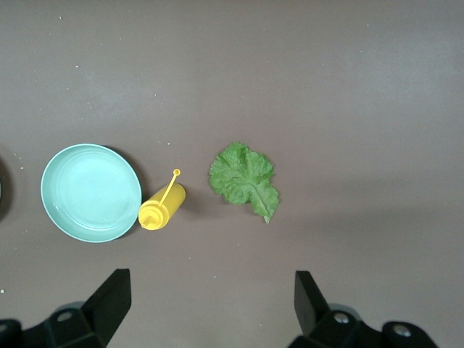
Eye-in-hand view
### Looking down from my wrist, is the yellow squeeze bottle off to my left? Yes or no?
Yes

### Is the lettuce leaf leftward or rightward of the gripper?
The lettuce leaf? right.

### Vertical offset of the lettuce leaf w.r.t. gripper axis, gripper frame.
Moving 2.1cm up aligns it.

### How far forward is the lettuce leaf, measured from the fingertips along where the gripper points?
38.4cm in the pointing direction.

